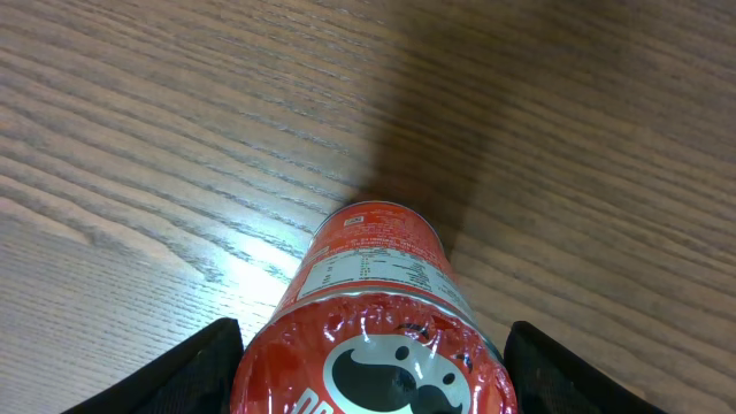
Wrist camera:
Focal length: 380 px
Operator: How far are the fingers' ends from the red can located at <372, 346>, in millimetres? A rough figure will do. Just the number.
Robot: 8
